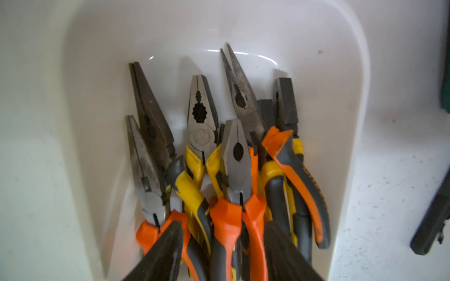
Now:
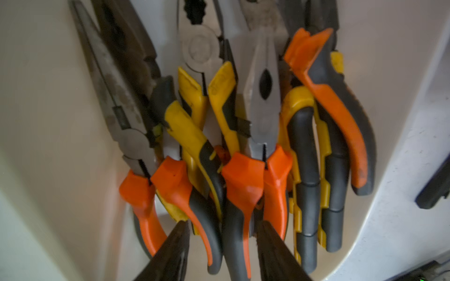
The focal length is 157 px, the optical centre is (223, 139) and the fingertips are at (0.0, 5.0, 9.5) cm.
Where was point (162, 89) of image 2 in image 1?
[175, 164]
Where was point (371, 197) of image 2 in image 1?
[331, 250]
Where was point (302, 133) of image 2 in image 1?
[276, 193]
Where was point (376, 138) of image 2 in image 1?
[327, 204]
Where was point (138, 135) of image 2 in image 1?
[156, 197]
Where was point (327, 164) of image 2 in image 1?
[294, 220]
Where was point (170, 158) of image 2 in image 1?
[176, 211]
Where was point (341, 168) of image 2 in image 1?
[305, 225]
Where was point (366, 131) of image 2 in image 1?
[319, 200]
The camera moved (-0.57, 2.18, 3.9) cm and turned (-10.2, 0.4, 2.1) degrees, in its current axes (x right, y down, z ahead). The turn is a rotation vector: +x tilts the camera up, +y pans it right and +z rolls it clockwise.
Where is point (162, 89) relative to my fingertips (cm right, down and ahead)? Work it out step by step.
Same point in image 1: (175, 164)
Lens distortion: small, but non-square pixels can throw off triangulation
Estimated depth ≈ 8.1 cm
Right of the camera ≈ -3.2 cm
Down from the camera ≈ -2.4 cm
Offset = (right, down, depth) - fingertips = (-3.2, -2.4, 8.1) - (0.0, 5.0, 9.5) = (-3.2, -7.4, -1.4) cm
Would closing now pinch that exact spot? no
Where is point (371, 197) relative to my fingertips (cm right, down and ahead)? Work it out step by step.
Same point in image 1: (331, 250)
Lens distortion: small
With the camera's turn undone = (331, 250) rotated by (10.2, -0.4, -2.1) degrees = (322, 209)
Disparity in x = 322 - 371 = -49 px
Pixels from centre = 322 - 223 = 99 px
Depth = (focal length × move right - pixels from centre × move ahead) / disparity = (157 × (-0.57) - 99 × 3.9) / (-49) = (-89.49 - 386.1) / (-49) = -475.59 / (-49) = 9.7 cm
Right of the camera ≈ 9.2 cm
Down from the camera ≈ 3.4 cm
Offset = (right, down, depth) - fingertips = (9.2, 3.4, 9.7) - (0.0, 5.0, 9.5) = (9.2, -1.6, 0.2) cm
Would closing now pinch that exact spot? no
